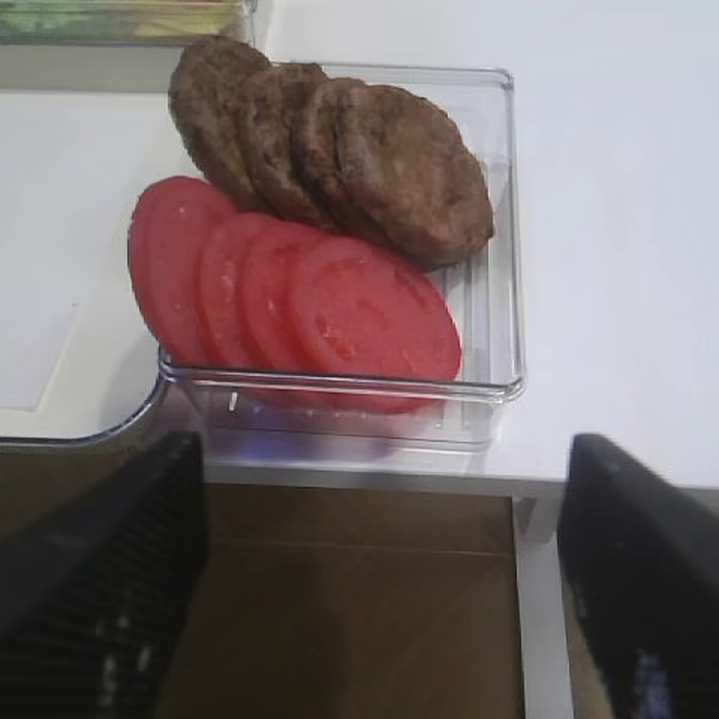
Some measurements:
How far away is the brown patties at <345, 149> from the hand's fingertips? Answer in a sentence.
The distance separating the brown patties at <345, 149> from the fingertips is 21.0 centimeters.
